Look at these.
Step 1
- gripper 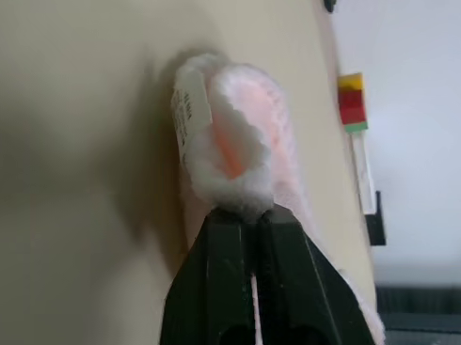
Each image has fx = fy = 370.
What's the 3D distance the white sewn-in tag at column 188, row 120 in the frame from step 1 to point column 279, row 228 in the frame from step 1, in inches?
That's roughly 1.5 inches.
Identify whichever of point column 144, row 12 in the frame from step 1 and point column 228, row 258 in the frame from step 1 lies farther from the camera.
I think point column 144, row 12 in the frame from step 1.
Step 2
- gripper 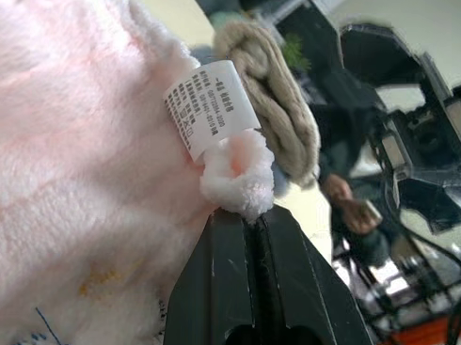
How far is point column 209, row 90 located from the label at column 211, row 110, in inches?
Around 0.3 inches.
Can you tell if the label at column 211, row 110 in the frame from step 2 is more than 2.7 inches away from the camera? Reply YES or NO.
YES.
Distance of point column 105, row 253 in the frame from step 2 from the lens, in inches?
It's about 3.5 inches away.
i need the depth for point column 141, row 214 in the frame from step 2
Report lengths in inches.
Depth: 3.6 inches.
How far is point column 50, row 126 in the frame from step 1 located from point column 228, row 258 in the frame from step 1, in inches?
Close to 1.9 inches.
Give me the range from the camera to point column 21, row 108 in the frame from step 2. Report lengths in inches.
Somewhere near 3.2 inches.
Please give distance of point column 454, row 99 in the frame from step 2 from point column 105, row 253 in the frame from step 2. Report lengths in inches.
About 7.5 inches, straight-line.
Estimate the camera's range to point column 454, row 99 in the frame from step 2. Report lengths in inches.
The depth is 7.7 inches.
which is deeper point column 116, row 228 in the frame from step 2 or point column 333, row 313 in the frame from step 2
Point column 116, row 228 in the frame from step 2, by depth.
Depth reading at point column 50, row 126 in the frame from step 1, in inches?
About 3.1 inches from the camera.
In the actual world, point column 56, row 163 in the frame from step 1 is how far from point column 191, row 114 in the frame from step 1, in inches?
I get 1.4 inches.
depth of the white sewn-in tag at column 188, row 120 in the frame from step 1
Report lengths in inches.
Somewhere near 3.8 inches.
